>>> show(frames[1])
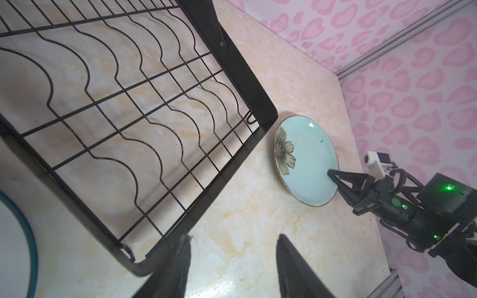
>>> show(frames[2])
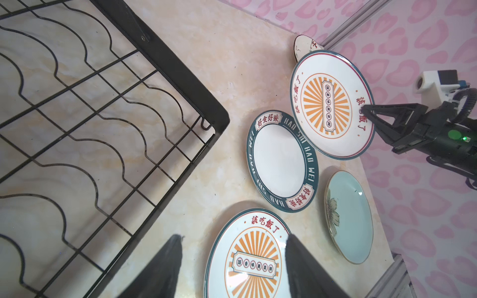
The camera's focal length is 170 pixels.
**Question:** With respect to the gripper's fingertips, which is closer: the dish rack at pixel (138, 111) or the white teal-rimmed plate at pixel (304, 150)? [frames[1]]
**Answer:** the dish rack

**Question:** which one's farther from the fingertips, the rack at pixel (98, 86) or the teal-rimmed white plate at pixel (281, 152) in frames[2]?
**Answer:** the teal-rimmed white plate

